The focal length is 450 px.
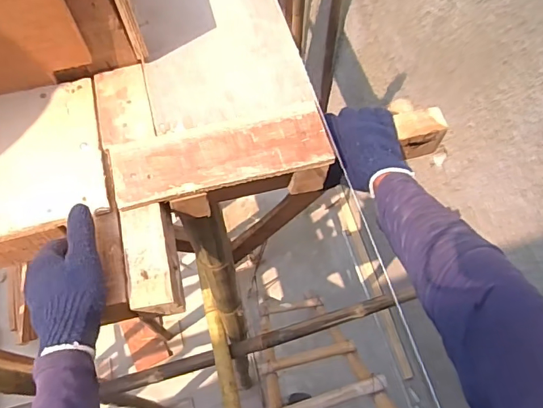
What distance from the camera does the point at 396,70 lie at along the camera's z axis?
2615 millimetres

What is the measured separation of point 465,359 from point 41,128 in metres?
0.527

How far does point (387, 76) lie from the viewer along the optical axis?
2.709 m

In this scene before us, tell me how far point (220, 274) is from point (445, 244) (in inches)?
23.71

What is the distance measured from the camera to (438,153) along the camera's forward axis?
2305 mm

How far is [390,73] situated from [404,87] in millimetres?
134

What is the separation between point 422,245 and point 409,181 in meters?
0.098

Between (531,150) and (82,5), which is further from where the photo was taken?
(531,150)

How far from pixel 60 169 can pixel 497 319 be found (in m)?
0.479

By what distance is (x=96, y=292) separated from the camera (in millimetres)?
426

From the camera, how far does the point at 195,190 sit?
511mm

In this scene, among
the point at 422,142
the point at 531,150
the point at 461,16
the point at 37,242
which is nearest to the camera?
the point at 37,242

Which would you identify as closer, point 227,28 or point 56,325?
point 56,325

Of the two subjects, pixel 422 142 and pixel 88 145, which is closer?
pixel 88 145

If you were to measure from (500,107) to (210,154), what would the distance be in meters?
1.617

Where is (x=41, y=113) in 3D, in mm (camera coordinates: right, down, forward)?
(-291, -114, 558)

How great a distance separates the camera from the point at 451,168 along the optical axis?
7.330ft

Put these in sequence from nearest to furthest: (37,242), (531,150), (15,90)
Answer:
(37,242)
(15,90)
(531,150)

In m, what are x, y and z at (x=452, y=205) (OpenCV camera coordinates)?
(0.926, 0.010, 2.321)

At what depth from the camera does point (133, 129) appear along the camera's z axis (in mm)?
547

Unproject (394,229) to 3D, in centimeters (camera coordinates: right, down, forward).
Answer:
(14.2, 2.9, 52.1)

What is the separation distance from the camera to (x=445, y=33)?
213.2 centimetres

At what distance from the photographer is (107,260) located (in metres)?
0.480
